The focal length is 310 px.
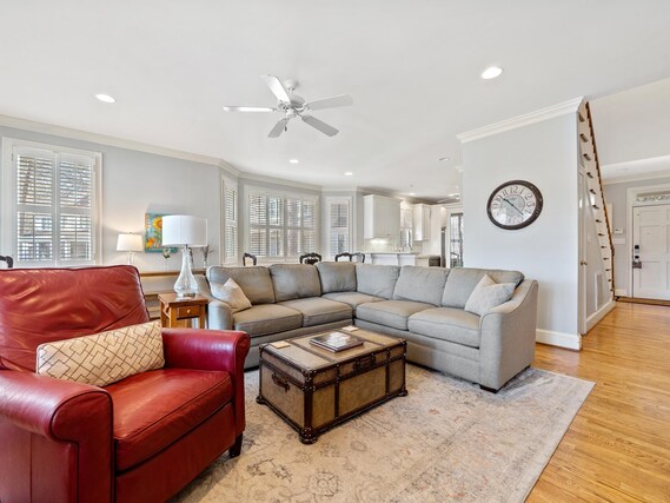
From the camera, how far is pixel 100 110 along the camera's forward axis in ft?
10.9

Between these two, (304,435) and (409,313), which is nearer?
(304,435)

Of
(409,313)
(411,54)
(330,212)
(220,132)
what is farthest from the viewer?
(330,212)

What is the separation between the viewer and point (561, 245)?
11.0 ft

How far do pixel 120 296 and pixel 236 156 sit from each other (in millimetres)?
3648

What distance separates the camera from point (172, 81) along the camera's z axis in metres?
2.76

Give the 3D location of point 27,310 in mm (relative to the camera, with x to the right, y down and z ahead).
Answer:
(-1454, 279, 1469)

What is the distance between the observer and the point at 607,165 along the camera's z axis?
5.51 m

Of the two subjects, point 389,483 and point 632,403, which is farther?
point 632,403

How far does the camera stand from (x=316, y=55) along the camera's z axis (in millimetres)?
2371

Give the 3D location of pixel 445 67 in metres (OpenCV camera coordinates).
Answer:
(0.90, -1.50, 2.55)

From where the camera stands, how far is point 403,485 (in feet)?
4.79

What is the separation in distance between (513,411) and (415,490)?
1.08m

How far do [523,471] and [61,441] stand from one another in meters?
1.94

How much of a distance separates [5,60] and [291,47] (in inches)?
90.2

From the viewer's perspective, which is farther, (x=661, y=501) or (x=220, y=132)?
(x=220, y=132)

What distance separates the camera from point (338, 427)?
1938 millimetres

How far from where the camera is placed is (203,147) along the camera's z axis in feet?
14.9

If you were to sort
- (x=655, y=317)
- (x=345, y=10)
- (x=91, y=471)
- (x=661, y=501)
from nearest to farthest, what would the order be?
(x=91, y=471), (x=661, y=501), (x=345, y=10), (x=655, y=317)

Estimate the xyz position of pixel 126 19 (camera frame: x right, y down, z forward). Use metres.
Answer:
(-1.34, -1.49, 2.00)

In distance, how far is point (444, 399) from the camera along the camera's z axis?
2280 mm

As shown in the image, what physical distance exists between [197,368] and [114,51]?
2.39 meters

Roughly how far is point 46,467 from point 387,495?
1.31m
